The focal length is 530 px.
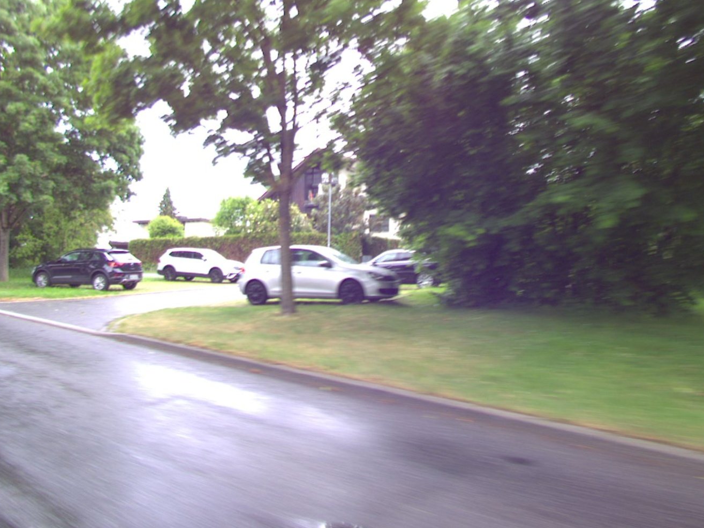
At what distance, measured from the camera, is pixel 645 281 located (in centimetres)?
1092

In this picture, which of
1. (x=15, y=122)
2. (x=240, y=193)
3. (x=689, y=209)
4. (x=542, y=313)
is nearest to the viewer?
(x=689, y=209)

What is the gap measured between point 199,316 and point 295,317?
211cm

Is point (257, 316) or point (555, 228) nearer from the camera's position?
point (257, 316)

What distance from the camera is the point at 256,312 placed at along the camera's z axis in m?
10.8

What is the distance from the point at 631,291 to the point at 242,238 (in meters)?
33.5

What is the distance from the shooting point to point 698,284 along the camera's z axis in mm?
10588

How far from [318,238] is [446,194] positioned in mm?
26347

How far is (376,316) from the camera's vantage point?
1016 centimetres

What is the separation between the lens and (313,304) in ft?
42.3

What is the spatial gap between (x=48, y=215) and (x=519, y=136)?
22962 mm

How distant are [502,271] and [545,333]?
166 inches

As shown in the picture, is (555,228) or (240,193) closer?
(555,228)

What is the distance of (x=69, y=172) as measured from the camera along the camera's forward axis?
2054 cm

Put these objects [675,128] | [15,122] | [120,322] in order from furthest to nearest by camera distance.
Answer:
[15,122]
[120,322]
[675,128]

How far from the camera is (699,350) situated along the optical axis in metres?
7.19

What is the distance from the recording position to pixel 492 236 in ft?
34.6

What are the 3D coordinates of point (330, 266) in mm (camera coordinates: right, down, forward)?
(-508, 43, 12602)

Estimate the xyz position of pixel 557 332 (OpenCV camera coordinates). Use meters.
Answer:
(3.11, 1.01, 8.24)

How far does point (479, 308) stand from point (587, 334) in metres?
3.74

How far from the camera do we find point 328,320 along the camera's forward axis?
9.65 meters

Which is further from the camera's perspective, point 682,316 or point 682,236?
point 682,316

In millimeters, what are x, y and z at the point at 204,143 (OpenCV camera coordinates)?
(-2964, -2339, 10518)
